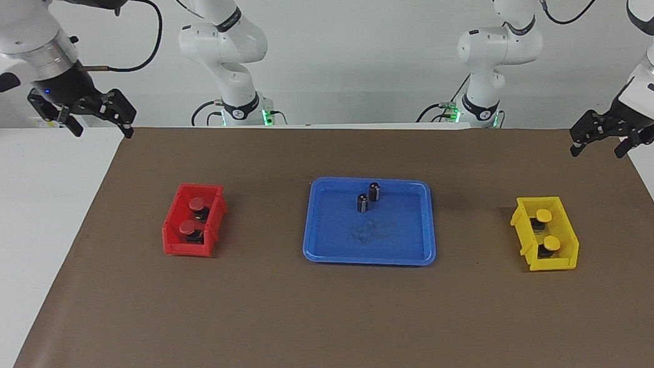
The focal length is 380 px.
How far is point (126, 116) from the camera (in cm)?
65.9
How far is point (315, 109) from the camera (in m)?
1.96
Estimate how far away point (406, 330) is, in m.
0.87
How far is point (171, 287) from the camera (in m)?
0.92
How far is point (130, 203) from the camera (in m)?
1.06
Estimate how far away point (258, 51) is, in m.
1.11
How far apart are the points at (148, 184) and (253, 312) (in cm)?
51.8
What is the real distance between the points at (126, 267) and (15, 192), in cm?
44.7
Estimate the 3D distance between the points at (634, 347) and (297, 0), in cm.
156.0
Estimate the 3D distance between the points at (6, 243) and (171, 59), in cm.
103.8
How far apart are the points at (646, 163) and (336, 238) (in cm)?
99.1
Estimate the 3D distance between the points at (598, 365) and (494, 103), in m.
0.83
